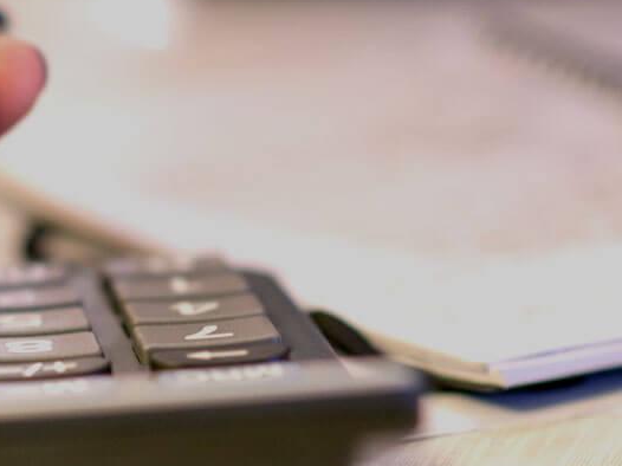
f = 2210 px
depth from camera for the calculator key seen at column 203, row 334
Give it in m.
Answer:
The depth is 0.283 m.
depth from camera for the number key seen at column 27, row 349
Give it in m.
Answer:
The depth is 0.283 m.
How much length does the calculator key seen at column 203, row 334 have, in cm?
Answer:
My estimate is 1.8 cm.
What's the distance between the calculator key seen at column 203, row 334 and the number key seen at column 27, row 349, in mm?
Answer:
They're about 23 mm apart.
